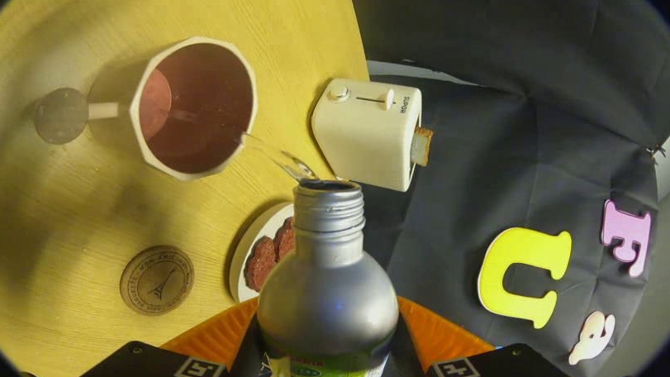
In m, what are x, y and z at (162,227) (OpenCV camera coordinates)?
(-0.166, 0.042, 0.220)

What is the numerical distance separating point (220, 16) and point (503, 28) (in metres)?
0.795

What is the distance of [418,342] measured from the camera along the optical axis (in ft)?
0.294

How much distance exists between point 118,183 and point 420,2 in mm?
862

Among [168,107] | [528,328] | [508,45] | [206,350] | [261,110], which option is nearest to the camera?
[206,350]

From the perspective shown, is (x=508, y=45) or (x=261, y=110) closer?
(x=261, y=110)

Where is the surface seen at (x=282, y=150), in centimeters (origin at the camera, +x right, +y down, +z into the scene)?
(-7.6, -6.4, 38.3)

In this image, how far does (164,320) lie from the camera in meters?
0.225

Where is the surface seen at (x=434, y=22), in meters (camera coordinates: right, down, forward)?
(0.305, -0.587, 0.643)

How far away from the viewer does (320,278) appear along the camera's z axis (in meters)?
0.097

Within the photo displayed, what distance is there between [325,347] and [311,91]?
417 mm

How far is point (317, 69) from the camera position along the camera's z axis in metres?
0.416

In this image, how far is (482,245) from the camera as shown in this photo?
0.636m

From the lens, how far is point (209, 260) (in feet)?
0.955

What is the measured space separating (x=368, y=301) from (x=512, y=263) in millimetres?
715

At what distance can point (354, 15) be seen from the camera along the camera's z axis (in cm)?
48.0

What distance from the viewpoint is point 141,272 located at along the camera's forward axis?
0.195 m

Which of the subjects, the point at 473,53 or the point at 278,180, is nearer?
the point at 278,180

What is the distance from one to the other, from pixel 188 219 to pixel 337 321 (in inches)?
8.82

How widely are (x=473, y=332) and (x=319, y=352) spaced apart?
27.02 inches

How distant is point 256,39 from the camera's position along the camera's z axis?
26.7cm

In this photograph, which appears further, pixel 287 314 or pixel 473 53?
pixel 473 53

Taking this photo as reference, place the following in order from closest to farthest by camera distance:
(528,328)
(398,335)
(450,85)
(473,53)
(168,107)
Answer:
(398,335)
(168,107)
(528,328)
(473,53)
(450,85)
